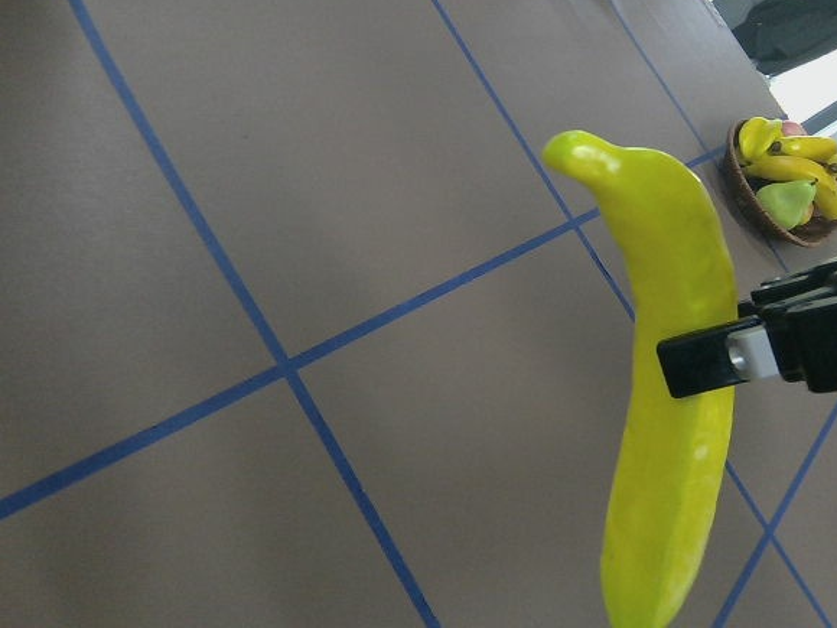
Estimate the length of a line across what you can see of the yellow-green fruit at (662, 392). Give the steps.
Actual span ≈ 17.4 cm
Edge pixels: (629, 148), (689, 589)
Span in the image = √((689 - 629)² + (589 - 148)²) = 445 px
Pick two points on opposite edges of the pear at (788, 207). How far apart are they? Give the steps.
Actual span ≈ 6.6 cm
Edge pixels: (785, 183), (791, 227)
Span in the image = √((791 - 785)² + (227 - 183)²) = 44 px
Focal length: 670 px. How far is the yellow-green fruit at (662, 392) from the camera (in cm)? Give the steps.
Distance from the camera = focal length · actual span / span in the image = 670 · 17.4 / 445 = 26.2 cm
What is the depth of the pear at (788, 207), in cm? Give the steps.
Distance from the camera = focal length · actual span / span in the image = 670 · 6.6 / 44 = 100.5 cm
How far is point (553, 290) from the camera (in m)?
0.688
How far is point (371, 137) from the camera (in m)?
0.630
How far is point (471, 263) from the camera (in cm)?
63.5
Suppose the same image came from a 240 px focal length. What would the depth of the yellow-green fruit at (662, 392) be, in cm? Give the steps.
Distance from the camera = focal length · actual span / span in the image = 240 · 17.4 / 445 = 9.4 cm
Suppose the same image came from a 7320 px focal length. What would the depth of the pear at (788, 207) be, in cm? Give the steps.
Distance from the camera = focal length · actual span / span in the image = 7320 · 6.6 / 44 = 1098.0 cm
